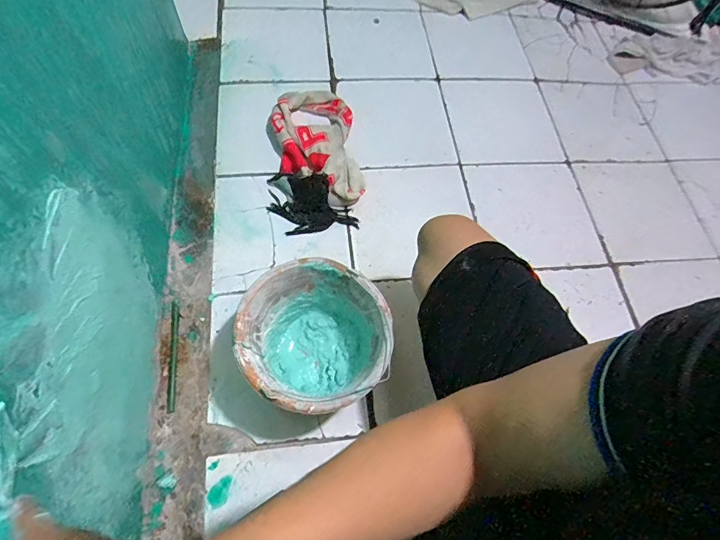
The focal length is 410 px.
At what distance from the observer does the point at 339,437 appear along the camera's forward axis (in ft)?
2.491

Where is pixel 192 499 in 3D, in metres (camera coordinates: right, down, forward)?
(-0.286, 0.391, 0.708)

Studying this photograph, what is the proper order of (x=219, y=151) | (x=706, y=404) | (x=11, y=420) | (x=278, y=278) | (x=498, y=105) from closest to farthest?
(x=706, y=404) → (x=11, y=420) → (x=278, y=278) → (x=219, y=151) → (x=498, y=105)

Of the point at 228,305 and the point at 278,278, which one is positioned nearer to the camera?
the point at 278,278

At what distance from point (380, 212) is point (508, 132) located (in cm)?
57.8

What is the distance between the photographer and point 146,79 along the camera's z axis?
83.6cm

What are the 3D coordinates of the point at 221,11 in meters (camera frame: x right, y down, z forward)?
(-0.435, -0.811, 1.305)

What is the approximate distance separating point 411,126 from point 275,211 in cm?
52.6

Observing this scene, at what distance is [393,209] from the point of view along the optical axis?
975 millimetres

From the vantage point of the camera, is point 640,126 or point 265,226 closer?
point 265,226

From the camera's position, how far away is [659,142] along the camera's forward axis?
51.53 inches

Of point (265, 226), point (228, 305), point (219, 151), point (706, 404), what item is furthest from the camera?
point (219, 151)

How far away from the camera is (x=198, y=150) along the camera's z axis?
1.026m

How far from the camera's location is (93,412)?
53.3cm

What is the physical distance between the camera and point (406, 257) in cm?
93.6

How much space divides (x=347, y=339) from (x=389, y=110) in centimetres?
77.2

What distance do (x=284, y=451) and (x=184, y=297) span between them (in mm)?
363

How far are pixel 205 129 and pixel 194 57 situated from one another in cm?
26.4

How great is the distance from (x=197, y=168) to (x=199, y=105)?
192 mm

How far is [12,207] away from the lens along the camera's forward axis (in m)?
0.409

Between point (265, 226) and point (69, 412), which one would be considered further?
point (265, 226)

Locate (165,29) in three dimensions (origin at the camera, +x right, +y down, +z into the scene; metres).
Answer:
(-0.476, -0.588, 1.015)

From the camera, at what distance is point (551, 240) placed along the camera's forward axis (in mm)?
1043
